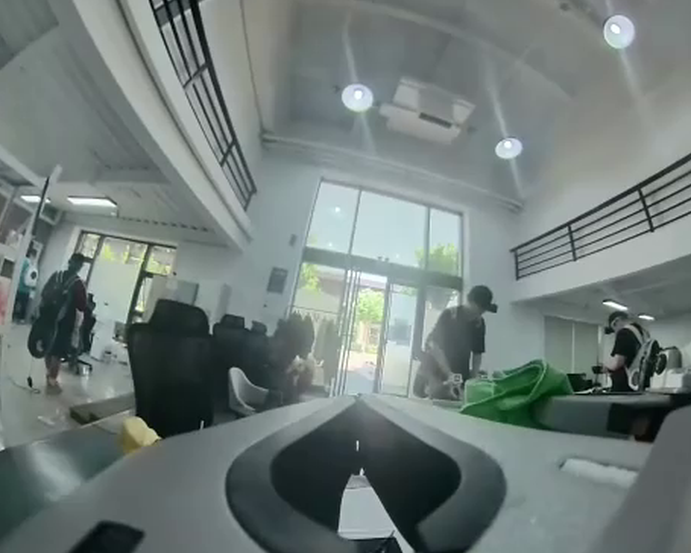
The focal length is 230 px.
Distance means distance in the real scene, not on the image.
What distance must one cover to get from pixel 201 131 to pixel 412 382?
472.8cm

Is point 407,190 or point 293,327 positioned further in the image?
point 407,190

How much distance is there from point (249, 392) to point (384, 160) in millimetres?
4474

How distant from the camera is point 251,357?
288.7 cm

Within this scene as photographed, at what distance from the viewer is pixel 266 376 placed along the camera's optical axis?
301.1 cm

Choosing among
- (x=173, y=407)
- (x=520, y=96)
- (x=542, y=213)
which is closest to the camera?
(x=173, y=407)

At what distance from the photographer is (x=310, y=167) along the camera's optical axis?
14.938 ft

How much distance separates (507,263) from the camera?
173.58 inches

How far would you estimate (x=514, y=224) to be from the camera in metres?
4.570

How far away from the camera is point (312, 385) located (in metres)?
3.575

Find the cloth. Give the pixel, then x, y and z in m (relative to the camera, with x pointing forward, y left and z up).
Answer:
(527, 391), at (0.139, -0.142, -0.091)

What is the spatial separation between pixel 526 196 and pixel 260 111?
5.918 metres

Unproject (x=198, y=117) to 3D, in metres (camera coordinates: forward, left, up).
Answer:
(2.106, 1.723, 1.838)

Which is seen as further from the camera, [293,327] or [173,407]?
[293,327]

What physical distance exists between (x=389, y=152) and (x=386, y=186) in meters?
0.724

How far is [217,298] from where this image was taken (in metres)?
3.400

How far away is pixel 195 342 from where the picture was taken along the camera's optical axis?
1.104 metres

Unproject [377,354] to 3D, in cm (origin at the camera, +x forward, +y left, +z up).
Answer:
(390.7, -55.8, -139.1)
